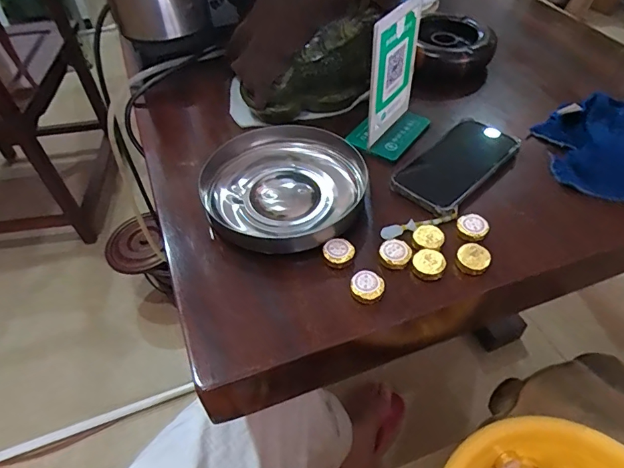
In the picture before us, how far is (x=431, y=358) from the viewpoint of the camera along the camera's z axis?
1126 millimetres

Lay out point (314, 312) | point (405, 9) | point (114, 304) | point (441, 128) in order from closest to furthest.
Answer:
point (314, 312) < point (405, 9) < point (441, 128) < point (114, 304)

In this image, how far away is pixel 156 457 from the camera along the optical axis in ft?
1.67

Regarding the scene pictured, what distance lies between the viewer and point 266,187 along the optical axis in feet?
1.69

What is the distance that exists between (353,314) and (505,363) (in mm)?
921

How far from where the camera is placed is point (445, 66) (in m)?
0.67

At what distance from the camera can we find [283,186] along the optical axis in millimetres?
518

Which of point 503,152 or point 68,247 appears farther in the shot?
point 68,247

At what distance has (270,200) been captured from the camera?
1.669 feet

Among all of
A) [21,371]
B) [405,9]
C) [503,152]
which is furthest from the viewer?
[21,371]

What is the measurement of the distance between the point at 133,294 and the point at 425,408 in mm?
857

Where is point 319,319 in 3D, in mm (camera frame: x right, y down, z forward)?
(7, 78, 399)

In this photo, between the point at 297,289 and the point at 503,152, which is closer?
the point at 297,289

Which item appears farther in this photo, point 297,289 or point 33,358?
point 33,358

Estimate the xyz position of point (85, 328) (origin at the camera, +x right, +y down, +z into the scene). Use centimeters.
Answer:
(-63.7, 26.7, 124.7)

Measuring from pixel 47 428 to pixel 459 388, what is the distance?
1.02 meters

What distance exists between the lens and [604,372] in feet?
2.25

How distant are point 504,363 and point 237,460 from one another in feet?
2.83

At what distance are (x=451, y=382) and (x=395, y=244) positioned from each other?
2.727ft

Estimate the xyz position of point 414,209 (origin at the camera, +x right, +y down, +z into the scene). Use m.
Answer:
(0.113, -0.027, 0.486)

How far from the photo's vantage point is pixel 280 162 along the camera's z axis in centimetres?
53.8

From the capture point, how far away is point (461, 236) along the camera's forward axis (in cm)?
45.7

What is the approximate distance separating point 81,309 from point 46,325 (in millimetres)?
98
